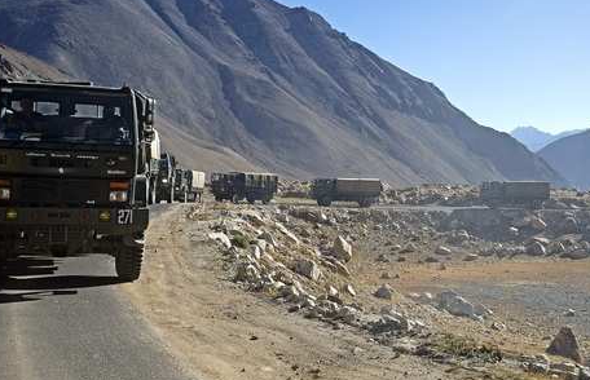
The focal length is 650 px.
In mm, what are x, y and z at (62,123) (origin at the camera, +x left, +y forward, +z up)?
(4096, 11832, 1188)

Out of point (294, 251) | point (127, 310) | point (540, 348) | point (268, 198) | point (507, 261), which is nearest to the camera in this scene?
point (127, 310)

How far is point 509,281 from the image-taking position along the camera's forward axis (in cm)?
3360

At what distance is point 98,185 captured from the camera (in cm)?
1171

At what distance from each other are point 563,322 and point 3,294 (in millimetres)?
19664

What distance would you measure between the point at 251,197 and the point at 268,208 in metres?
11.4

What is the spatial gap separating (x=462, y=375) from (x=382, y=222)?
40.1 m

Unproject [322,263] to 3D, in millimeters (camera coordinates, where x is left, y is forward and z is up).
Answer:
(-1218, 28324, -3143)

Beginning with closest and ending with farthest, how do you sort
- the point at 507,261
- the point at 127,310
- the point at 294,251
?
1. the point at 127,310
2. the point at 294,251
3. the point at 507,261

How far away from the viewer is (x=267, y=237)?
2719cm

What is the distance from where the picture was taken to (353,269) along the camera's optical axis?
1325 inches

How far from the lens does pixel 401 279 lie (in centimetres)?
3248

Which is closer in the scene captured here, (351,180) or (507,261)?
(507,261)

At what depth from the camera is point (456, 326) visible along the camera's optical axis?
2048 cm

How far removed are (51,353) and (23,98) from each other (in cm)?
550

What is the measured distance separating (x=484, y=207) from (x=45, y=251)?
52.7m

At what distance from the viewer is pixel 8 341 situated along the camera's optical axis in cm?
860

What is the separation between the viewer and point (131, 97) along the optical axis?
39.8ft

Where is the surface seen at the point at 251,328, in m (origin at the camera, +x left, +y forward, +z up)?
(0.69, 10.77, -2.24)

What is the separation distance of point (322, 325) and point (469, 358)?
2795 millimetres

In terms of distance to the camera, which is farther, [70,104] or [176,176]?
[176,176]

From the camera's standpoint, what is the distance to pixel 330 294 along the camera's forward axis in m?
18.5

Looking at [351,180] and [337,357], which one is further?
[351,180]
